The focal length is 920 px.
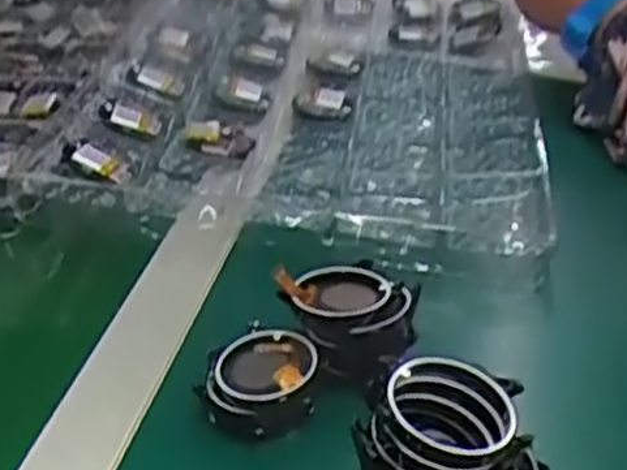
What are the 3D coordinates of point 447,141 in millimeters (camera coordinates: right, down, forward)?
(88, -61, 605)

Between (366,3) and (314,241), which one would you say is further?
(366,3)

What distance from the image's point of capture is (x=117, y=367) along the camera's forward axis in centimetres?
45.4

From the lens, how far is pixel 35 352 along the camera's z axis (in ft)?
1.940

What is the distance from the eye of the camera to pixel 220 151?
0.577 meters

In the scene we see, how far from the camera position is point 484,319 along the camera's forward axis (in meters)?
0.487

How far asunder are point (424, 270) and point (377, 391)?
6.41 inches

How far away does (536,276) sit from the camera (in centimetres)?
48.5

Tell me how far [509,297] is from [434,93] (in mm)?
227

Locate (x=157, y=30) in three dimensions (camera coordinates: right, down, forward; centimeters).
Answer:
(-11.9, -15.6, 70.4)

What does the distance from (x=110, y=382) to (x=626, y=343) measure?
0.273 meters

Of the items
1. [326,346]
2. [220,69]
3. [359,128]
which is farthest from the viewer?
[220,69]

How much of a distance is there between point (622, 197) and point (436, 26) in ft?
0.853

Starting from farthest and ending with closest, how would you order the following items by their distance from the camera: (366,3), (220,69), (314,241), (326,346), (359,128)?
1. (366,3)
2. (220,69)
3. (359,128)
4. (314,241)
5. (326,346)

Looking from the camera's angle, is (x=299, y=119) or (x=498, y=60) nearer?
(x=299, y=119)

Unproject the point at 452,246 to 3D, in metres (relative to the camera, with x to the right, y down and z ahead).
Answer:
(0.073, 0.006, 0.485)

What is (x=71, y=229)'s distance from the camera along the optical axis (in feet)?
1.732

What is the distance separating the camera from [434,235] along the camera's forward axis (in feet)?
1.575

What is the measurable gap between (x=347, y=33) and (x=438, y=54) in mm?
78

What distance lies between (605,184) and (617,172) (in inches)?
0.61

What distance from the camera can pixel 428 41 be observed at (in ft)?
2.418

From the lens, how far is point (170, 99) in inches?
24.84
